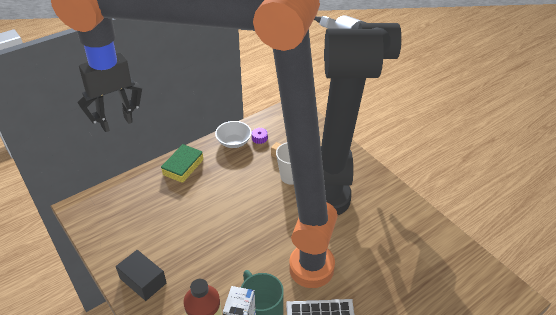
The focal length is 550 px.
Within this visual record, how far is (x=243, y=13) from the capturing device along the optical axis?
0.74 metres

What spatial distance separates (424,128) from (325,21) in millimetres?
1664

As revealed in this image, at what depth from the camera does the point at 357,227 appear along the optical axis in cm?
122.2

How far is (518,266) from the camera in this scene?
2.20m

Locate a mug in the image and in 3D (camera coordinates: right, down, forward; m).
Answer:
(266, 299), at (-0.022, 0.277, 1.076)

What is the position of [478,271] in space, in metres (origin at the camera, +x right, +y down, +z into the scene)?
(0.424, 0.241, 1.136)

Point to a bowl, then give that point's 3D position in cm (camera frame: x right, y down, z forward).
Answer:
(233, 134), at (-11.5, -6.0, 143.9)

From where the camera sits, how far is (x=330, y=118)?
100.5cm

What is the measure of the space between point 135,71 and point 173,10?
0.86 metres

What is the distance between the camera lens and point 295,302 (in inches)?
42.24

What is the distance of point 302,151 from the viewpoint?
0.88m

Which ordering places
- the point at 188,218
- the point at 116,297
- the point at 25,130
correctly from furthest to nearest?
the point at 25,130, the point at 188,218, the point at 116,297

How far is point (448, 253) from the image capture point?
3.838 ft

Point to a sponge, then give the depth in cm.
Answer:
(182, 163), 132.7 cm

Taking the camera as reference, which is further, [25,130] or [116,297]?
[25,130]

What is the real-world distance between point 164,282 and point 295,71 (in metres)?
0.56

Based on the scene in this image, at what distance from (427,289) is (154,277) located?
546 millimetres

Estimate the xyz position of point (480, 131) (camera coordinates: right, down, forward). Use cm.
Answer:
(105.4, -13.6, 280.1)

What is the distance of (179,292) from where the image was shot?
3.636ft

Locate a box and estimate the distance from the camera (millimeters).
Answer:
(141, 275), 1084 millimeters
